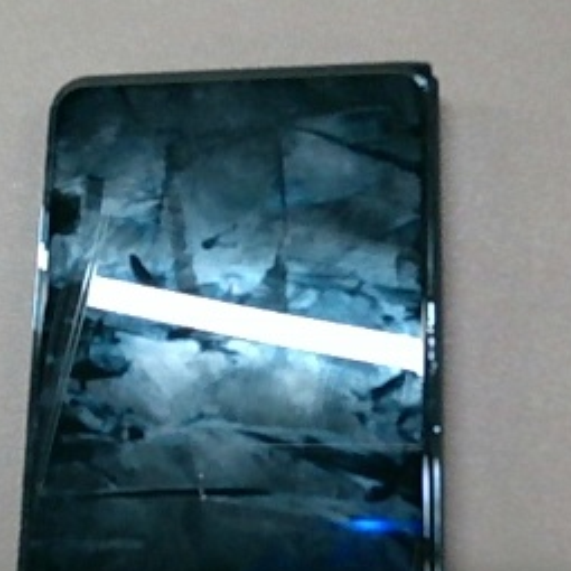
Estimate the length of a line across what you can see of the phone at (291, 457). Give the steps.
Real size ≈ 7.2 cm
Endpoints: (25, 457), (442, 457)
Size in pixels = 442 − 25 = 417 px
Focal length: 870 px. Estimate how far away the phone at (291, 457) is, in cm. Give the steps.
Depth = focal length × real size / size in pixels = 870 × 7.2 / 417 = 15.0 cm
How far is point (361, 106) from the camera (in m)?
0.15
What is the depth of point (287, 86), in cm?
15.7
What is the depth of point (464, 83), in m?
0.17
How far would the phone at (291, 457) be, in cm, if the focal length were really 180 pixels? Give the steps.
Depth = focal length × real size / size in pixels = 180 × 7.2 / 417 = 3.1 cm
